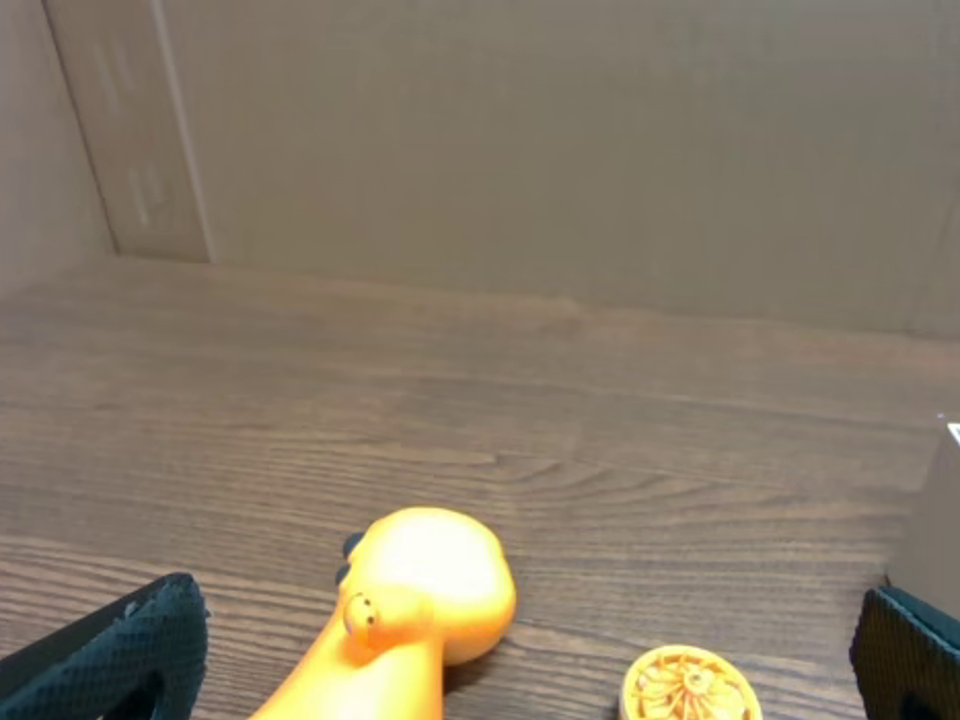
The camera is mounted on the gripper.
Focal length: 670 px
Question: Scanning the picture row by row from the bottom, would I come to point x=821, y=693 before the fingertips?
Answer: Yep.

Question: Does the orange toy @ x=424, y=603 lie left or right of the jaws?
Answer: It's left for the orange toy @ x=424, y=603.

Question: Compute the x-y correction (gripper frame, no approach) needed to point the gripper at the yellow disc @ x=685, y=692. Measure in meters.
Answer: Shift 0.057 meters right and 0.145 meters down.

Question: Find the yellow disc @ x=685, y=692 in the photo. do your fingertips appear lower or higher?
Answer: The fingertips are higher in the photo.

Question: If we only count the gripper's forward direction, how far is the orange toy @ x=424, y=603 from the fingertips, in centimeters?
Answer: Roughly 10.3 centimeters.

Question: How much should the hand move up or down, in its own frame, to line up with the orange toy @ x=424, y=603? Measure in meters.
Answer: It's 0.103 meters down in the gripper's frame.

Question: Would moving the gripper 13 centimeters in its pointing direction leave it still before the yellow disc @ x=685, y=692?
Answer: nope

